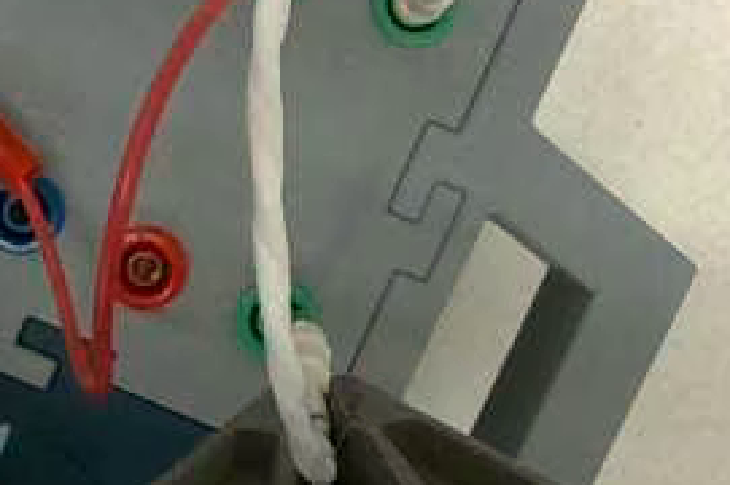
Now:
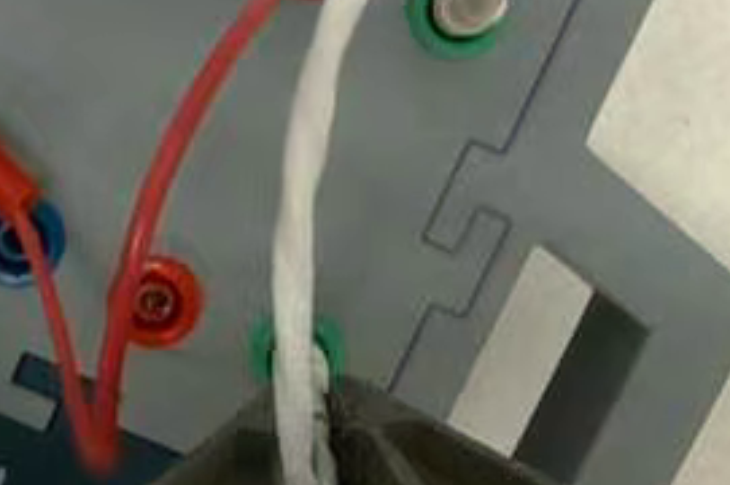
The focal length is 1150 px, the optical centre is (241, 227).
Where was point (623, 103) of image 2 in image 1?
[579, 103]
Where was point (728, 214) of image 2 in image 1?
[680, 208]
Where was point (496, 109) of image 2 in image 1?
[451, 92]
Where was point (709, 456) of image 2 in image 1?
[669, 438]
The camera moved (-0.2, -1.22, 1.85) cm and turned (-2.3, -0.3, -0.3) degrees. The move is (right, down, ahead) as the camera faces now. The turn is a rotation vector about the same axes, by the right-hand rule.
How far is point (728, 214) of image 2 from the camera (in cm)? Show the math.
Same point in image 1: (680, 208)
Lens distortion: small
Corrected for the turn = (680, 208) rotated by (2.3, 0.3, 0.3) degrees = (688, 164)
Shift in y = 164 - 214 = -50 px
Pixels from centre = 164 - 227 = -63 px
Depth = (focal length · move down - pixels from centre · move ahead) / shift = (1150 · (-1.22) - (-63) · 1.85) / (-50) = (-1403 - (-116.55)) / (-50) = -1286.45 / (-50) = 25.7 cm
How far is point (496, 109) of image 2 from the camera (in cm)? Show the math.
Same point in image 1: (451, 92)
Lens distortion: small
Corrected for the turn = (451, 92) rotated by (2.3, 0.3, 0.3) degrees = (459, 46)
Shift in y = 46 - 109 = -63 px
Pixels from centre = 46 - 227 = -181 px
Depth = (focal length · move down - pixels from centre · move ahead) / shift = (1150 · (-1.22) - (-181) · 1.85) / (-63) = (-1403 - (-334.85)) / (-63) = -1068.15 / (-63) = 17.0 cm
